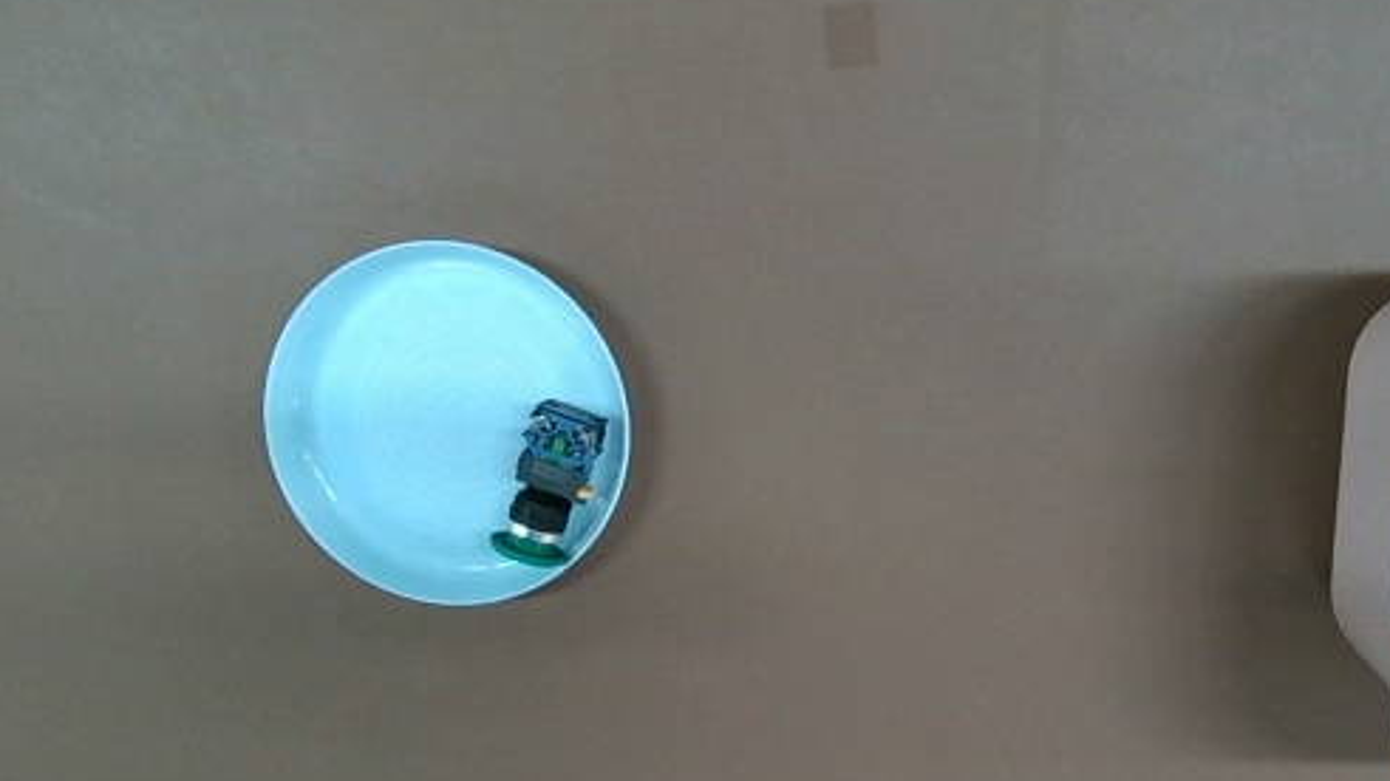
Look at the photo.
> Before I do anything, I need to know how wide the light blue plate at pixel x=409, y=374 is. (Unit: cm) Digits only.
18.5
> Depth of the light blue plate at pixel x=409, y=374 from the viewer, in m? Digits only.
0.558
